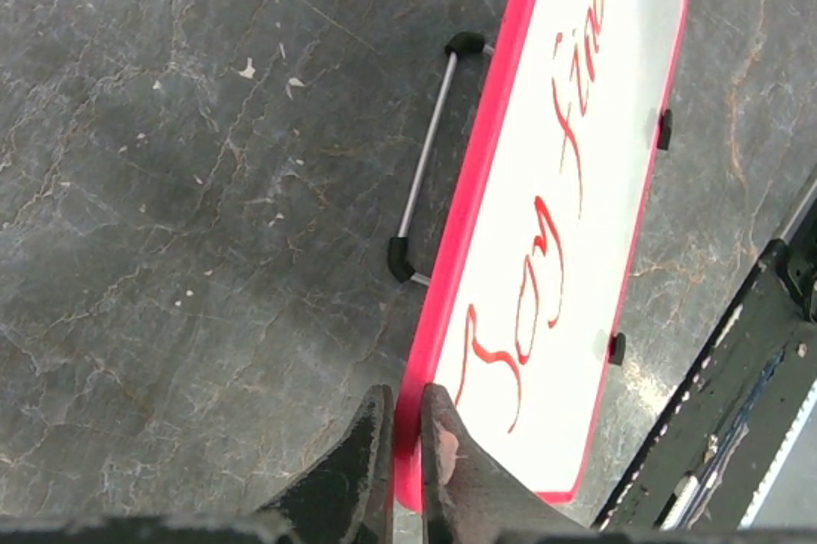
> Given the gripper's current pointing direction, how far ahead of the fingertips is the thin metal rod located at 451,64? No need to be exact. Write numbers in words.
two hundred seventy-nine millimetres
> Compute the lateral displacement of the thin metal rod located at 451,64 from the center of the fingertips. No need to be exact. Write numbers in words.
right: twenty-five millimetres
